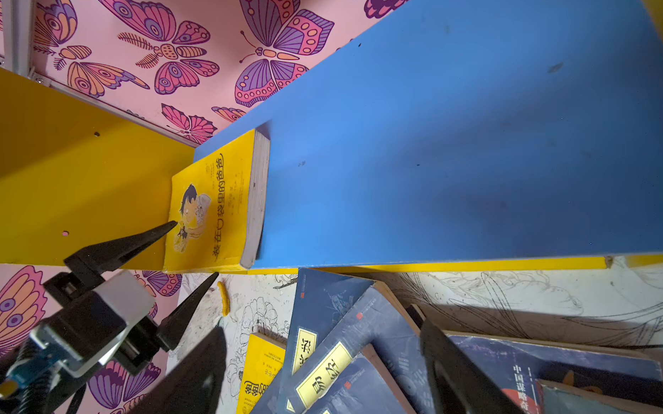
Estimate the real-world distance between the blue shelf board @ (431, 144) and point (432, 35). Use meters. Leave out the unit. 0.084
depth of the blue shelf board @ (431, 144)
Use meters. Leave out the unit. 0.164
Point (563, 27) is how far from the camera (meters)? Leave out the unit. 0.134
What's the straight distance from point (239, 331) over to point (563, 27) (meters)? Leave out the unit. 0.550
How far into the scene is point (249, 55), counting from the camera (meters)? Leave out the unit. 0.476
